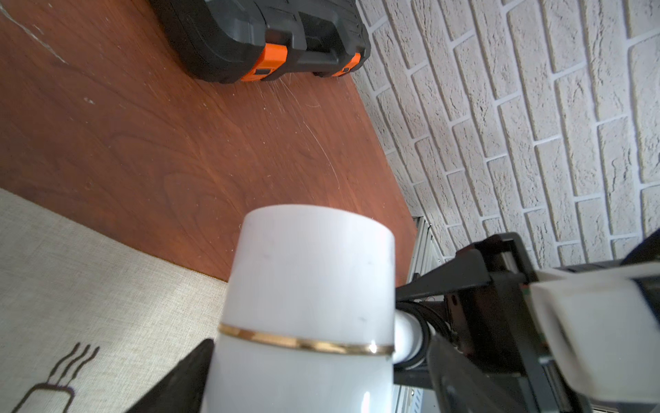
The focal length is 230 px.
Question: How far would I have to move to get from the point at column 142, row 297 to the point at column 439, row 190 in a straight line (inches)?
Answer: 28.1

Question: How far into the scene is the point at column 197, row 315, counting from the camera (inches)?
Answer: 7.5

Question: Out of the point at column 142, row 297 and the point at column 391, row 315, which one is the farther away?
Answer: point at column 142, row 297

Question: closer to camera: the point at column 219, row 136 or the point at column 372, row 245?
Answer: point at column 372, row 245

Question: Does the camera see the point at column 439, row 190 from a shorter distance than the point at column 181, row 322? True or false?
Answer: false

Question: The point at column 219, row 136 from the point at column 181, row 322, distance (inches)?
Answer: 6.5

